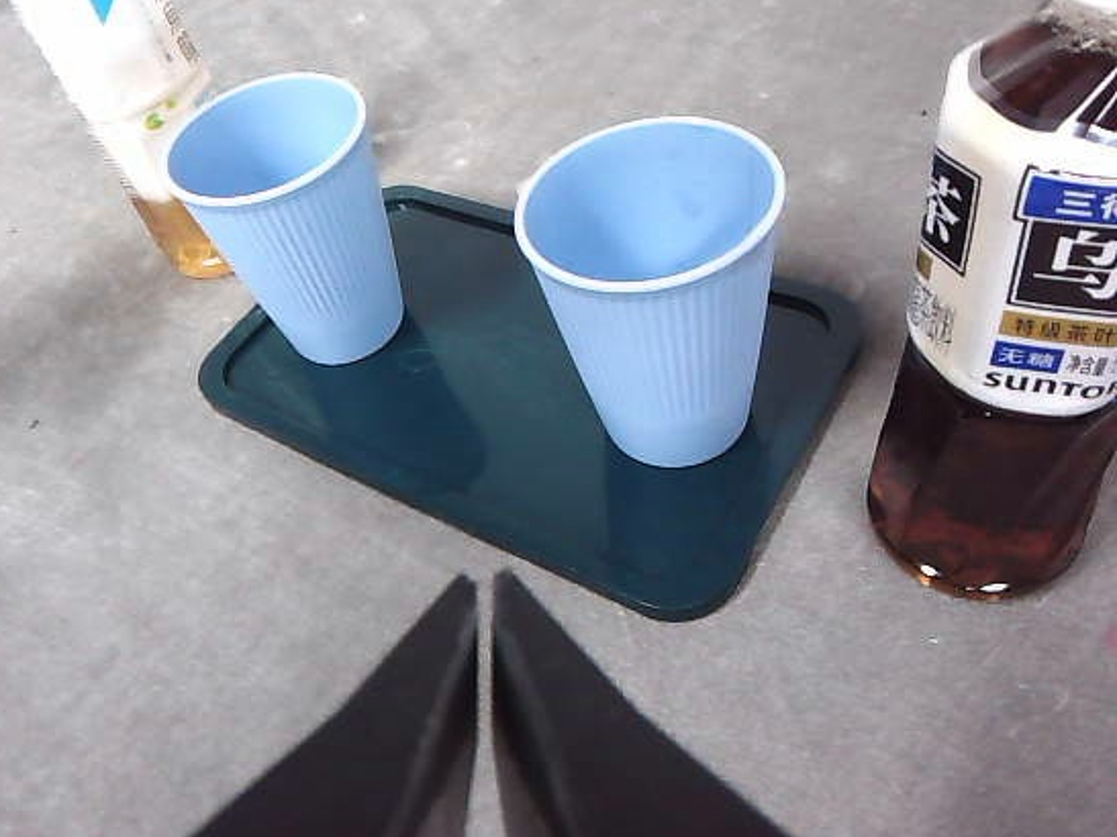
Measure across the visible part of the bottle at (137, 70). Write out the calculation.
True size ≈ 5.9 cm
Endpoints: (76, 104), (191, 42)
Size in pixels = sqrt((191 - 76)^2 + (104 - 42)^2) = 131 px
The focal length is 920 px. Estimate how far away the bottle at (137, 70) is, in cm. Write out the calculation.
Distance from the camera = focal length * true size / size in pixels = 920 * 5.9 / 131 = 41.4 cm
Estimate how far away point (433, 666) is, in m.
0.094
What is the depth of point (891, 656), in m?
0.293
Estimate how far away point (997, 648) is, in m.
0.288
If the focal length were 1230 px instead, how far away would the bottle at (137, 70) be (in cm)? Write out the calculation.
Distance from the camera = focal length * true size / size in pixels = 1230 * 5.9 / 131 = 55.4 cm
